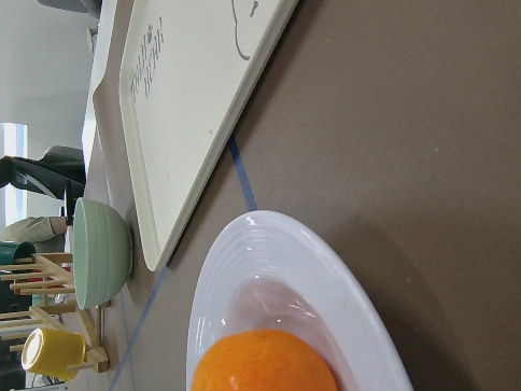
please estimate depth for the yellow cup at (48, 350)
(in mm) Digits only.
732
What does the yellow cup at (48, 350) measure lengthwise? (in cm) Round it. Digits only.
9
